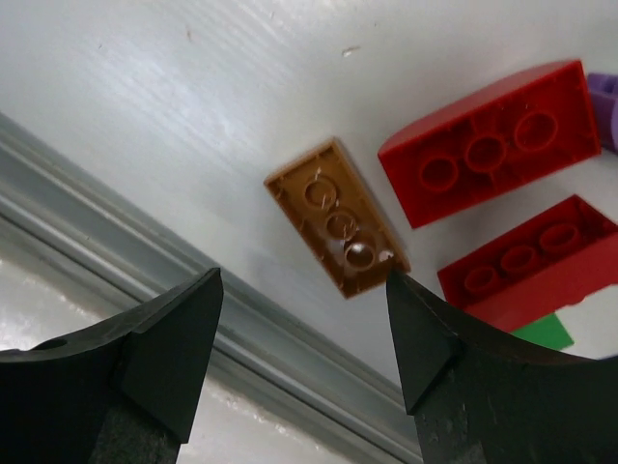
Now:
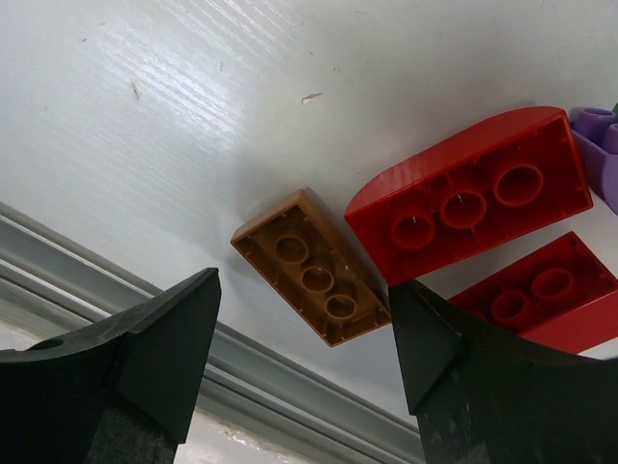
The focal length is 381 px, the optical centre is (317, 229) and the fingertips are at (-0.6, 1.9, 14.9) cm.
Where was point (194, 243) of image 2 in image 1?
[226, 187]
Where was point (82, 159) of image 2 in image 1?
[127, 99]
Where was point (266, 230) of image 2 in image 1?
[298, 174]
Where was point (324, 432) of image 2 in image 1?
[323, 407]
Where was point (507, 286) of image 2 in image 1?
[517, 243]
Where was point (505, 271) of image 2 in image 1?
[516, 229]
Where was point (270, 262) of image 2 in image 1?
[297, 209]
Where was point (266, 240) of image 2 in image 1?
[296, 184]
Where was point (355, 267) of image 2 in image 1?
[378, 214]
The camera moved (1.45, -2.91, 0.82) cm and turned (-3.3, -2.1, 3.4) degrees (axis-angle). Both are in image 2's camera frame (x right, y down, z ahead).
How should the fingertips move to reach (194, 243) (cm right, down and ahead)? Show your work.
Match in image 1: (226, 187)
Lens distortion: small
Corrected for the turn = (226, 187) rotated by (3.3, 2.1, -3.4) degrees = (237, 170)
Shift in y = 170 − 243 = -73 px
Pixels from centre = 170 − 229 = -59 px
Depth = (focal length × move down − pixels from centre × move ahead) / shift = (381 × (-2.91) − (-59) × 0.82) / (-73) = (-1108.71 − (-48.38)) / (-73) = -1060.33 / (-73) = 14.5 cm
Right of the camera = (x − centre x) × depth / focal length = (194 − 317) × 14.5 / 381 = -4.7 cm
Down from the camera = (y − centre y) × depth / focal length = (243 − 229) × 14.5 / 381 = 0.5 cm
Offset = (right, down, depth) − fingertips = (-4.7, 0.5, 14.5) − (-0.6, 1.9, 14.9) = (-4.1, -1.4, -0.4) cm
Would the fingertips close on that exact spot? maybe
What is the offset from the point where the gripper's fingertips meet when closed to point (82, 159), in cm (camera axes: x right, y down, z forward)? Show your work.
Match in image 1: (127, 99)
Lens distortion: small
Corrected for the turn = (127, 99) rotated by (3.3, 2.1, -3.4) degrees = (132, 88)
Shift in y = 88 − 159 = -71 px
Pixels from centre = 88 − 229 = -141 px
Depth = (focal length × move down − pixels from centre × move ahead) / shift = (381 × (-2.91) − (-141) × 0.82) / (-71) = (-1108.71 − (-115.62)) / (-71) = -993.09 / (-71) = 14.0 cm
Right of the camera ≈ -8.8 cm
Down from the camera ≈ -2.6 cm
Offset = (right, down, depth) − fingertips = (-8.8, -2.6, 14.0) − (-0.6, 1.9, 14.9) = (-8.2, -4.5, -0.9) cm
Would the fingertips close on that exact spot? no
